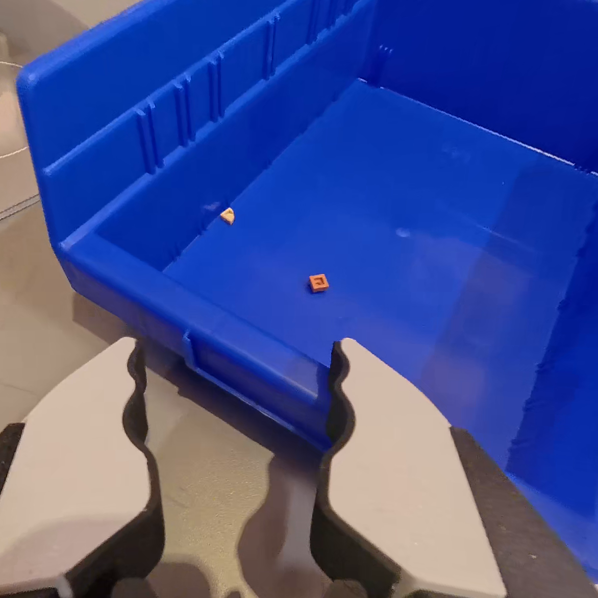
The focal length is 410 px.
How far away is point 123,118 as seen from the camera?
0.155m

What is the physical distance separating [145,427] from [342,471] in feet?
0.172

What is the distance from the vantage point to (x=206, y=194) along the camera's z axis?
220 mm

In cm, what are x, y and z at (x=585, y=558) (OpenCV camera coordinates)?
(7.7, 7.2, 11.4)

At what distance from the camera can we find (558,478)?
14.7 cm

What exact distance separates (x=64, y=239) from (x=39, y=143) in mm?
33

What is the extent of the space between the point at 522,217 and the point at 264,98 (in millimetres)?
169

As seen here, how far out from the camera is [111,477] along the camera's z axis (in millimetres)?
68

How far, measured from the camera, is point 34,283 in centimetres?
19.5

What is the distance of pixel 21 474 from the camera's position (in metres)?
0.065

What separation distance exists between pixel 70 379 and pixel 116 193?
0.095m

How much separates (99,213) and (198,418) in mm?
92

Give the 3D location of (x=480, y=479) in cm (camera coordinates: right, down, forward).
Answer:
(3.4, 3.5, 8.0)

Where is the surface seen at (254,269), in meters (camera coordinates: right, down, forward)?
(-0.026, -0.014, 0.223)

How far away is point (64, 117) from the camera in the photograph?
132 mm

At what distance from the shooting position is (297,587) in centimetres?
13.6

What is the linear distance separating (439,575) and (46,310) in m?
0.196

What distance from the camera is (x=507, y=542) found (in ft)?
0.220
